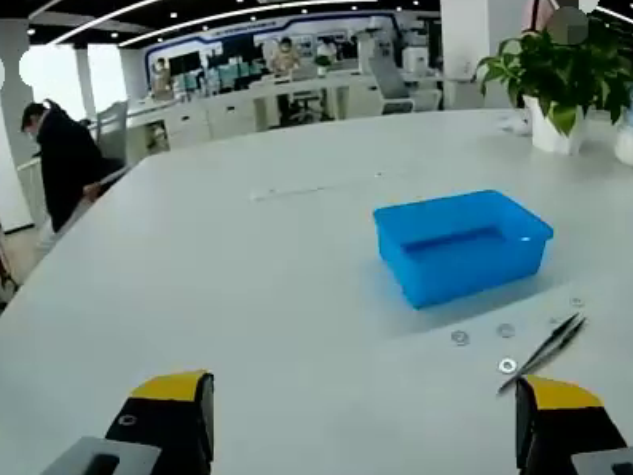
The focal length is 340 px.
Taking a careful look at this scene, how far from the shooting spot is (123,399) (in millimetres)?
220

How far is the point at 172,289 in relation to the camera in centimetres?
33.9

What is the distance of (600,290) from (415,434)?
306 millimetres

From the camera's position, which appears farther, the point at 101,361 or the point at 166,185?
the point at 166,185

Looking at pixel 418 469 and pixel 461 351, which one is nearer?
pixel 418 469

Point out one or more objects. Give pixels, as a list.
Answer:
- container (461, 246)

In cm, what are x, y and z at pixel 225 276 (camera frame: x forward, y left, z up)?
(36.6, 10.2, -4.4)

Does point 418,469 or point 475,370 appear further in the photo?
point 475,370

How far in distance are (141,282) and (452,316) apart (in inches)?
13.46

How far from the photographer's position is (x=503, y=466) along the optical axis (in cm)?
18.4

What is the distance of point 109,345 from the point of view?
261 millimetres

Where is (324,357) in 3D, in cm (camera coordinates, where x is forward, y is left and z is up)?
(28.5, -0.5, -10.6)

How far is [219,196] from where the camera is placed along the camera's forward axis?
52.5cm

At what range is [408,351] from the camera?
0.960 feet

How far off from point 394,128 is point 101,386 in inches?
40.93

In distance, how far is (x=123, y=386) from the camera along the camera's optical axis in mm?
230

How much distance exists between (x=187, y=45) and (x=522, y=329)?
4.975 meters

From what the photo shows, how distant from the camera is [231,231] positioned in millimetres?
444
